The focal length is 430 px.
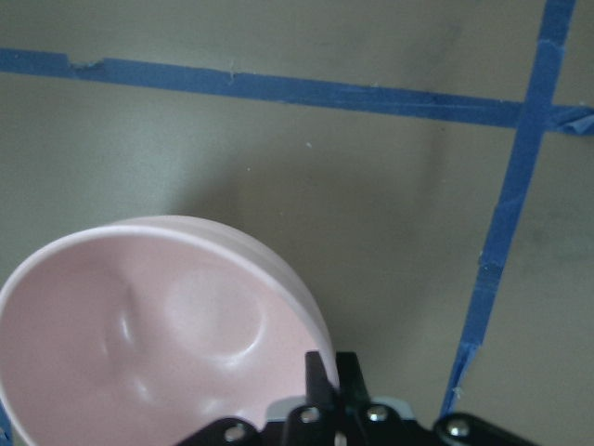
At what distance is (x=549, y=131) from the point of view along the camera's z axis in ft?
0.534

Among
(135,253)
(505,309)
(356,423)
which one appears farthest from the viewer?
(505,309)

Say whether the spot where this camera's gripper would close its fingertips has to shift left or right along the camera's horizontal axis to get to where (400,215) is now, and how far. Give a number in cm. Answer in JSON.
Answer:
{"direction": "right", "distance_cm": 3.0}

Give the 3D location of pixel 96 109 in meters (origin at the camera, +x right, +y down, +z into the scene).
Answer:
(-0.086, -0.049, 0.184)

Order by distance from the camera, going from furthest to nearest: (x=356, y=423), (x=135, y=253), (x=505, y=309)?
(x=505, y=309), (x=135, y=253), (x=356, y=423)

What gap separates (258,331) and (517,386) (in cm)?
12.2

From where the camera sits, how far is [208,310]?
0.186m

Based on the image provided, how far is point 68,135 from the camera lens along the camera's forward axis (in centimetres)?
18.9

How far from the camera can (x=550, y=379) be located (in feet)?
0.635

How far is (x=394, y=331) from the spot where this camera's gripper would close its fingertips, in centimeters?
4.9

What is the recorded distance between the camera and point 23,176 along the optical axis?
0.650ft

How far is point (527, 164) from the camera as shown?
6.59 inches

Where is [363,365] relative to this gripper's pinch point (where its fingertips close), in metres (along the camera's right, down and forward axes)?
(0.019, 0.009, 0.044)

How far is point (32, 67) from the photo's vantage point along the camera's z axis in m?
0.182

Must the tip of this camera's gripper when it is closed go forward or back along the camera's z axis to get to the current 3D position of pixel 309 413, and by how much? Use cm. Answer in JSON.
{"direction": "back", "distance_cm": 4.8}

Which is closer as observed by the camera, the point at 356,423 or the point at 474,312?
the point at 356,423

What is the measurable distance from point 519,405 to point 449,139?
12.9cm

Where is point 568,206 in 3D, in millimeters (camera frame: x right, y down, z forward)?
(107, -7, 170)

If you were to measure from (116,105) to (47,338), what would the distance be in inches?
3.80

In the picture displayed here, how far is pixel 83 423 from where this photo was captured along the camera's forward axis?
0.160 metres

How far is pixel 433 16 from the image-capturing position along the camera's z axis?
15.7cm

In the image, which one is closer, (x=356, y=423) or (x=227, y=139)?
(x=356, y=423)

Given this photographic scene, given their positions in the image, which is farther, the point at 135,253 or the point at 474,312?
the point at 474,312

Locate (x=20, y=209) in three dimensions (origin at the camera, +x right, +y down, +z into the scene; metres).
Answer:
(-0.131, -0.007, 0.204)

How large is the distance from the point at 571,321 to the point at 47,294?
20.6 cm

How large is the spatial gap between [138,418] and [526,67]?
0.663ft

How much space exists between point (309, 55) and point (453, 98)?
5.7 centimetres
